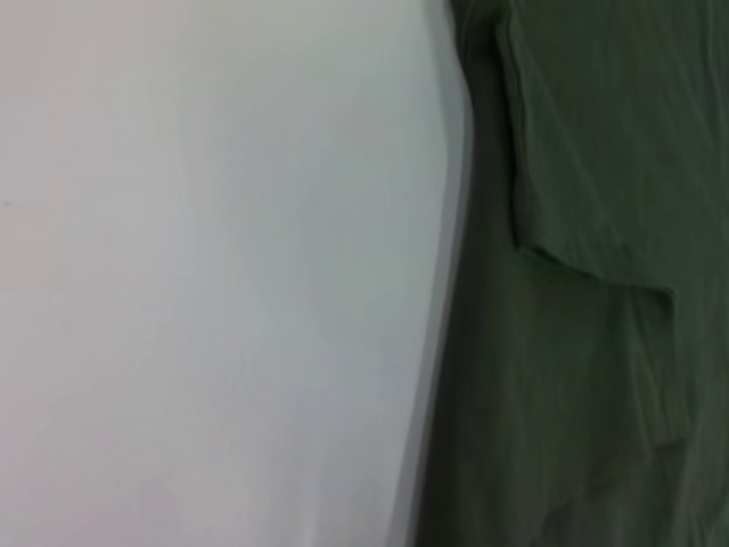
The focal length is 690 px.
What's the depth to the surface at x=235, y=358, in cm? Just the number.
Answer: 17.4
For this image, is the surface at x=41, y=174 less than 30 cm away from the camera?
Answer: Yep
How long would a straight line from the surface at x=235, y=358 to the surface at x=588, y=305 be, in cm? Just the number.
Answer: 16.3
